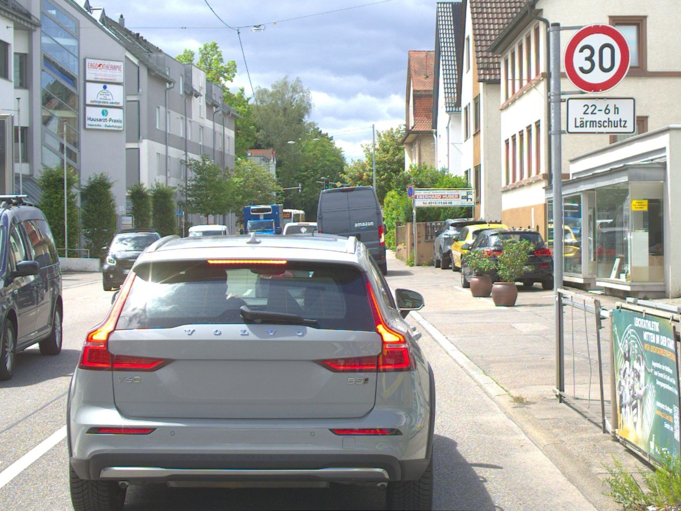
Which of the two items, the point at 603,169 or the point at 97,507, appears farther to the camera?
the point at 603,169

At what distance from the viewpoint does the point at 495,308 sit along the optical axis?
27035 mm

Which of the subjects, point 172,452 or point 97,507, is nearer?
point 172,452

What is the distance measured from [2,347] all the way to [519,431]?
5661mm

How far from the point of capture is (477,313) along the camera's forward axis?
26.0 metres

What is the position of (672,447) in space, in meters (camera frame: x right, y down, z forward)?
(1.91, 1.09, 8.38)

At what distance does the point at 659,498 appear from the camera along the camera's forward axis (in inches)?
319

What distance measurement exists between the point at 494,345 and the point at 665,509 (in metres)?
11.6

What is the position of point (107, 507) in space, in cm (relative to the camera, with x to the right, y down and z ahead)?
(-114, 123, 718)

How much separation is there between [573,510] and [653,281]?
751 inches

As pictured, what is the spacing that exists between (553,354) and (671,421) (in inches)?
351

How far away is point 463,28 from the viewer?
3018 inches

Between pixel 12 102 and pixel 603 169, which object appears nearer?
pixel 603 169

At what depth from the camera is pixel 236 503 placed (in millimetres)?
6991

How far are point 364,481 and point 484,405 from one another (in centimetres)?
649

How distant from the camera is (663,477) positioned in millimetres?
8761

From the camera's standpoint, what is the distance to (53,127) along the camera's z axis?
64496 millimetres

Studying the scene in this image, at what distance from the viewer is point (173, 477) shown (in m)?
6.51

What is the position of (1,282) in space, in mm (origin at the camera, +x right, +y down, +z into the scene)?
(-3449, 277, 14830)

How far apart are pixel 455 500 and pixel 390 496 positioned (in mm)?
1851

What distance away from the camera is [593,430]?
10.9 metres

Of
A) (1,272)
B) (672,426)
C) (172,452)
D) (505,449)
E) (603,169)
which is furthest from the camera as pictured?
(603,169)

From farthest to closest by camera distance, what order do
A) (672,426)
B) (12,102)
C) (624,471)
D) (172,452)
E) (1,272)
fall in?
(12,102), (1,272), (624,471), (672,426), (172,452)
